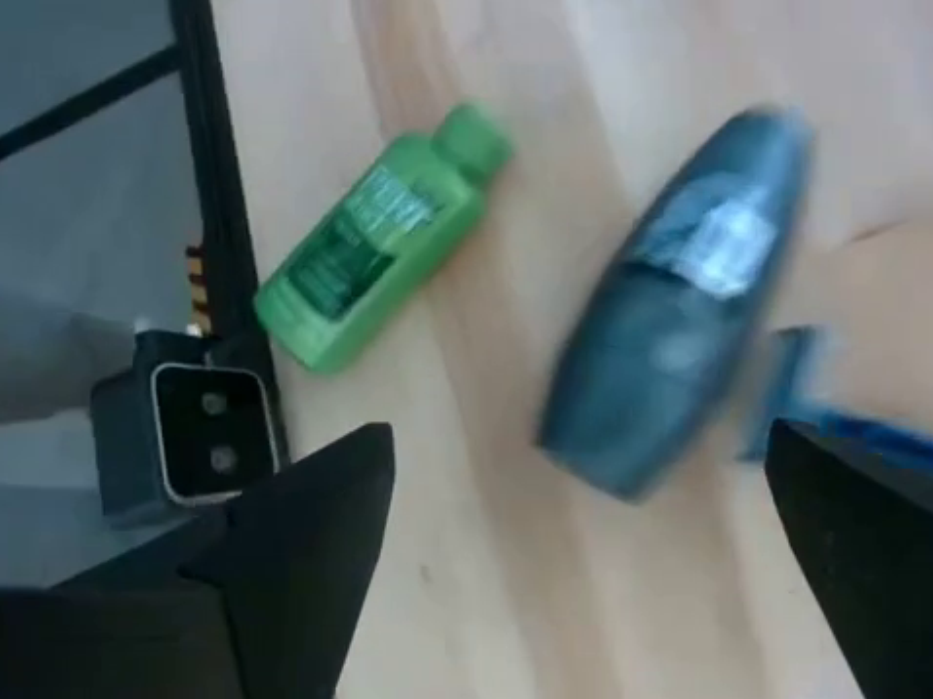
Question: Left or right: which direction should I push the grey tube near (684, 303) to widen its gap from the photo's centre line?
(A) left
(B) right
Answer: B

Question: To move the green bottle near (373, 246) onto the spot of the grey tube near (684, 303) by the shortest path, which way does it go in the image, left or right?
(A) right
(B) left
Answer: A

